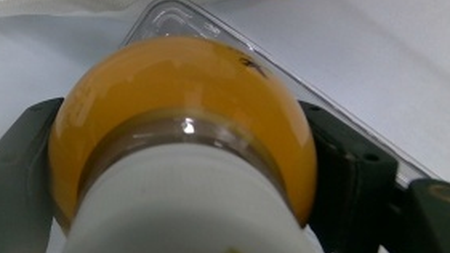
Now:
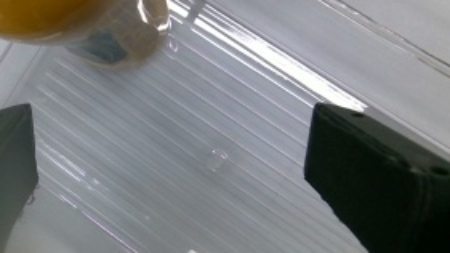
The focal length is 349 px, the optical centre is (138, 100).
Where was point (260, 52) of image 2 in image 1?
hidden
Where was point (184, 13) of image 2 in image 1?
hidden
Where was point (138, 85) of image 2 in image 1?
hidden
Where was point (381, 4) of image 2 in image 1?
[436, 92]
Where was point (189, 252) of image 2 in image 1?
out of view
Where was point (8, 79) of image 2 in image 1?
hidden
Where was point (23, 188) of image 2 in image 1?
on the gripper
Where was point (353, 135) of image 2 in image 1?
on the gripper
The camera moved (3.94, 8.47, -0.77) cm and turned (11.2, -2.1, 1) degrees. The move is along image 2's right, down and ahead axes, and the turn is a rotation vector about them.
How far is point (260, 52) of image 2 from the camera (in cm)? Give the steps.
In image 1: hidden, so can't triangulate
Depth ~ 20.2 cm
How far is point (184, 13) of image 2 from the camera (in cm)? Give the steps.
In image 1: hidden, so can't triangulate
Depth ~ 20.7 cm
